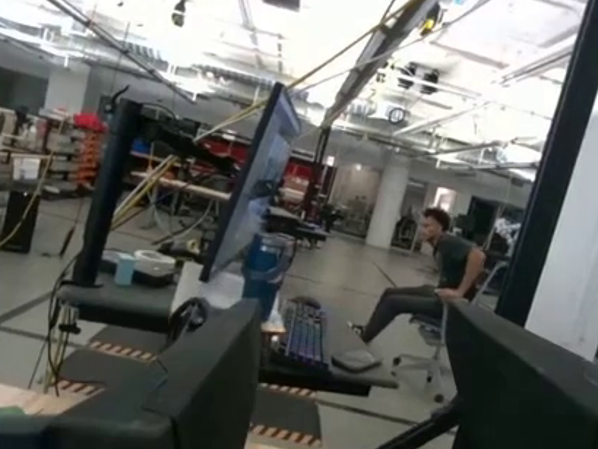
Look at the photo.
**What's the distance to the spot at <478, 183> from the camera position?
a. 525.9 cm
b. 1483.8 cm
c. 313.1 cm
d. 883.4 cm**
a

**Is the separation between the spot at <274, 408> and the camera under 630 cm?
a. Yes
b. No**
a

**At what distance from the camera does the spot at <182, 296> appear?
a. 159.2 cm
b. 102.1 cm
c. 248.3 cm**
b

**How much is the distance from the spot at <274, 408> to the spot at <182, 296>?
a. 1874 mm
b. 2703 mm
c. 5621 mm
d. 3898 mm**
a

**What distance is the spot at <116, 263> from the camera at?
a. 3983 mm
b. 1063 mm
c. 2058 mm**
b

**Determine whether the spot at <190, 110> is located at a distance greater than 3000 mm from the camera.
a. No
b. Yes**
b

